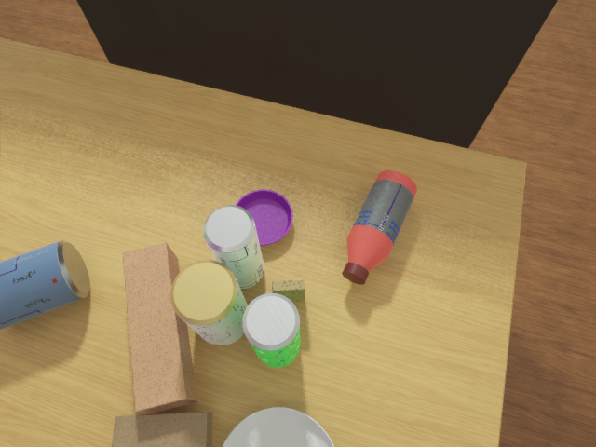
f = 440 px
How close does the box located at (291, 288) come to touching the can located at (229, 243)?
approx. 0.024 metres
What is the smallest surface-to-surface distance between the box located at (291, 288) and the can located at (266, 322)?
approx. 0.024 metres
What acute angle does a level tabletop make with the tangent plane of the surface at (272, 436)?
approx. 0 deg
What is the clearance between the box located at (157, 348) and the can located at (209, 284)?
approx. 0.011 metres
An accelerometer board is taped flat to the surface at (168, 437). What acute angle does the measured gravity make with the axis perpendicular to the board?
approx. 0 deg
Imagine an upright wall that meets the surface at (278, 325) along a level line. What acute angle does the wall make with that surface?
approx. 90 deg
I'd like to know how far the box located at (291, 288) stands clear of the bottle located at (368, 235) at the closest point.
approx. 0.048 metres
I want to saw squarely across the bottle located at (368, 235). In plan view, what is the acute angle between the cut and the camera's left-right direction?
approx. 27 deg
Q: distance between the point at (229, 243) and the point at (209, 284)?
approx. 0.044 metres
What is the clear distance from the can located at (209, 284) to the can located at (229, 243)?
approx. 0.007 metres
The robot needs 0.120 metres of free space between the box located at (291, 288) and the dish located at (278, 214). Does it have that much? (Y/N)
N
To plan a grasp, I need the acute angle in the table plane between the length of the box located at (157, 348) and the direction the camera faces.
approx. 13 deg
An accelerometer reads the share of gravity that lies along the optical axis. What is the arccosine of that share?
approx. 25 deg
